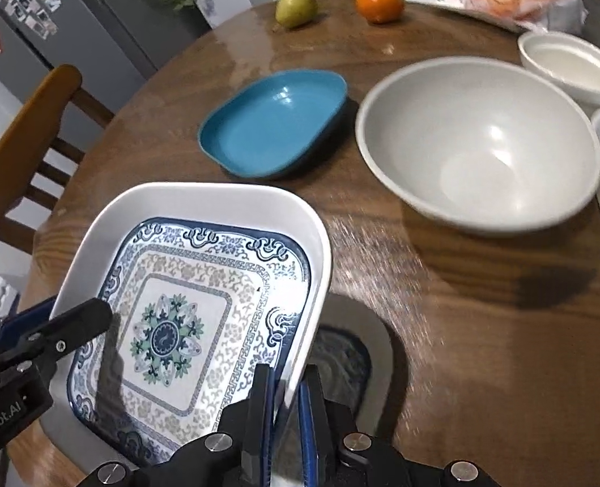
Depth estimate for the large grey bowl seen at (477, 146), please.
216 mm or so.
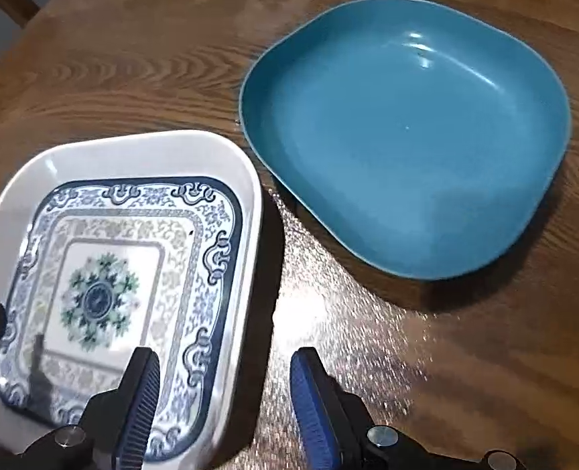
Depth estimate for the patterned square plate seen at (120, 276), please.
168 mm or so.
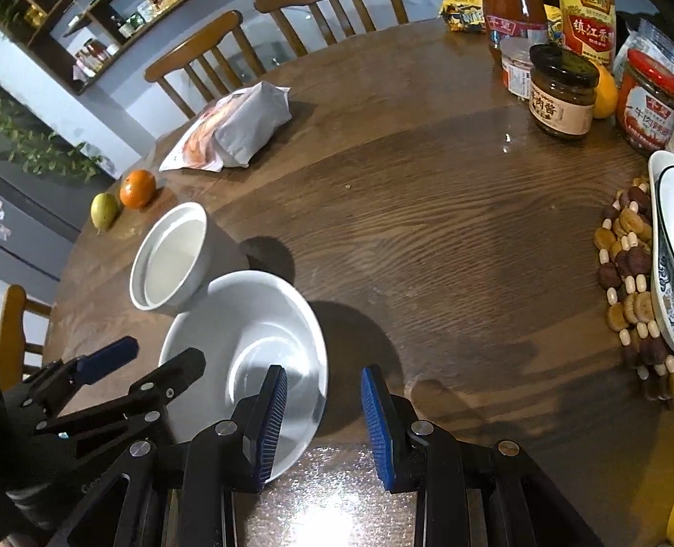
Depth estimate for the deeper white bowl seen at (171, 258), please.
214 mm or so.
